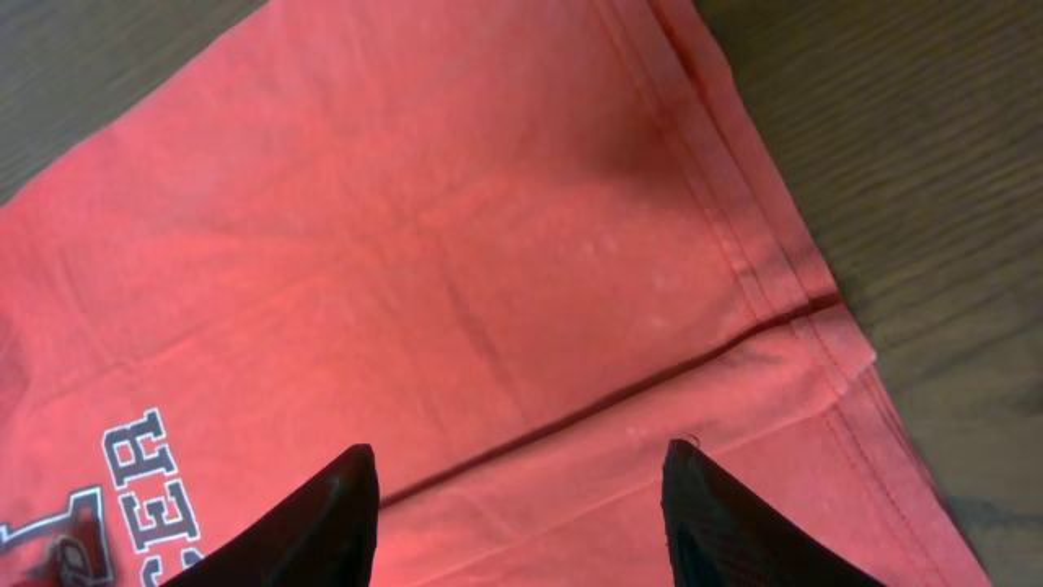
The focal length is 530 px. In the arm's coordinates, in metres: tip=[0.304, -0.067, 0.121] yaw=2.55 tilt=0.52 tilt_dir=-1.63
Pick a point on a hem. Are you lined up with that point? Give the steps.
Hem: pixel (766, 263)
Spot straight below the gripper: (607, 380)
Error right in the image ≈ 0.061 m
Error up in the image ≈ 0.048 m
Image right, in the arm's axes = (cos(yaw), sin(yaw)) = (cos(2.55), sin(2.55)) = (-0.830, 0.558)
Image up, in the arm's axes = (-sin(yaw), cos(yaw)) = (-0.558, -0.830)
Move = error right · image right + error up · image up = 0.061 · (-0.830, 0.558) + 0.048 · (-0.558, -0.830) = (-0.077, -0.006) m
Goal = tip + move = (0.304, -0.067) + (-0.077, -0.006) = (0.227, -0.073) m
Length of the move = √((-0.077)² + (-0.006)²) = 0.077 m
Lined up (within 0.02 m)? 0.077 ≥ 0.02, so no
